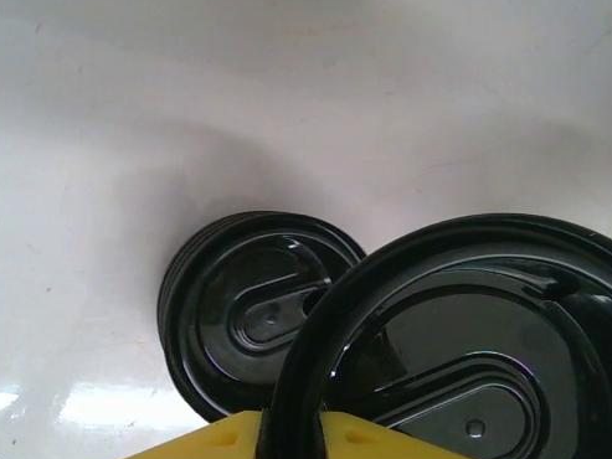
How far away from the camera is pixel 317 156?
24.6 cm

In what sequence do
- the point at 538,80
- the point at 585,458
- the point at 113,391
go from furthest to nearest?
the point at 538,80
the point at 113,391
the point at 585,458

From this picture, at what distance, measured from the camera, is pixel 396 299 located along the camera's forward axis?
0.367 ft

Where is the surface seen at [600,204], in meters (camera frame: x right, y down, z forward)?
(0.177, -0.015, 0.302)

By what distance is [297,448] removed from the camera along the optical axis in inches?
3.51

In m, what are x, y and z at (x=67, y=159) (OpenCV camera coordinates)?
(-0.105, -0.031, 0.211)

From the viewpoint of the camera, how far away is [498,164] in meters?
0.28

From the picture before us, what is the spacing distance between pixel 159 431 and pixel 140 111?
15.3 cm

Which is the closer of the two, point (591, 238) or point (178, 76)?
point (591, 238)

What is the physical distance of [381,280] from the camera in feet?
0.30

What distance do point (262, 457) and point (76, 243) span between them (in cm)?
16.7

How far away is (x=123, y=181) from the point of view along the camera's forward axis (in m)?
0.22

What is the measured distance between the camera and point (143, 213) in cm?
22.3

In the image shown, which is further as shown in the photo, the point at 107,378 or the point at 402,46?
the point at 402,46

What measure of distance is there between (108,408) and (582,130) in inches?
11.85

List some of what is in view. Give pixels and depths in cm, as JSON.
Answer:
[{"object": "black domed lid", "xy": [483, 367], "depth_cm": 11.3}]

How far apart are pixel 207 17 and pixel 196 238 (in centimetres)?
10.1

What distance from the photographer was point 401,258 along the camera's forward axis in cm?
9.2
